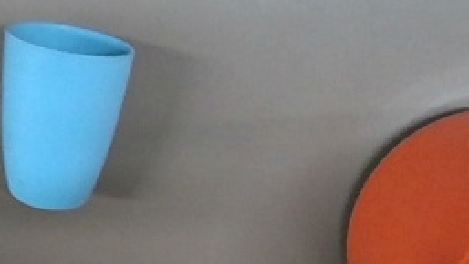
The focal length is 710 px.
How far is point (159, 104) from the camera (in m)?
0.478
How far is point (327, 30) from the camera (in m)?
0.458
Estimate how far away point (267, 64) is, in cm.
46.7
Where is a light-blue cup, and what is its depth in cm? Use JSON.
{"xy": [66, 73], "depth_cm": 41.2}
